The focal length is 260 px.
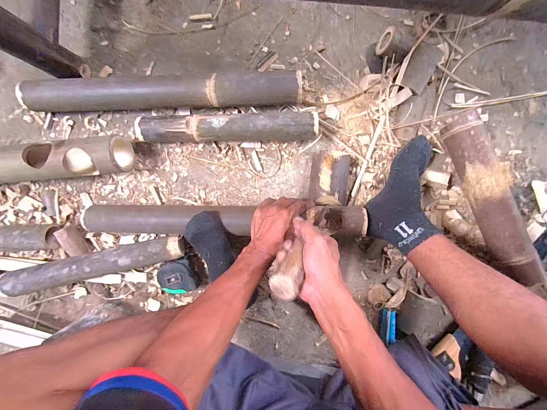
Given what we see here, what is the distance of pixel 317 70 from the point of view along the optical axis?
0.558m

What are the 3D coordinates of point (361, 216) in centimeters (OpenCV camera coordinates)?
(16.4, 2.1, 47.9)

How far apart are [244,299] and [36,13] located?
0.606m

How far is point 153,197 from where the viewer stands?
1.929 feet

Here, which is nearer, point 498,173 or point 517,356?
point 517,356

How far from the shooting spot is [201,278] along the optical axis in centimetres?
58.0

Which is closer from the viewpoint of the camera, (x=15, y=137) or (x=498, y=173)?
(x=498, y=173)

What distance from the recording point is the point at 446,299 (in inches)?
16.14

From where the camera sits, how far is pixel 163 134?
1.741 feet

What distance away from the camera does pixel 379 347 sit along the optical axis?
0.308 m

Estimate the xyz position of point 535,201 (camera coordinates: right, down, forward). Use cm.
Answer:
(56.4, -0.7, 55.3)

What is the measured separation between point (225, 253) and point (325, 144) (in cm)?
31.7

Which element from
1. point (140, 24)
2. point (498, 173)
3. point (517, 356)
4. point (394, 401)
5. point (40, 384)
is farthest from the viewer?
point (140, 24)

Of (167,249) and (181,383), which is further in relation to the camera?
(167,249)

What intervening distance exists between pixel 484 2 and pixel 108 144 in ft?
1.857

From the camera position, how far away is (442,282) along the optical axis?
41.1 cm

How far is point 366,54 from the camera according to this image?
0.555m

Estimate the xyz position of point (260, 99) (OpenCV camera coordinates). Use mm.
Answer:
(-27, -213, 515)

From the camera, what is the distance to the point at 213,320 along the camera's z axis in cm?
33.6

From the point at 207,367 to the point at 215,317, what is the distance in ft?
0.186

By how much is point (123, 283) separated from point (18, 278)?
0.622ft

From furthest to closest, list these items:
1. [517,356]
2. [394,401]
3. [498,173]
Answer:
[498,173], [517,356], [394,401]

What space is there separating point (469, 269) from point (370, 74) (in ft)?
1.385
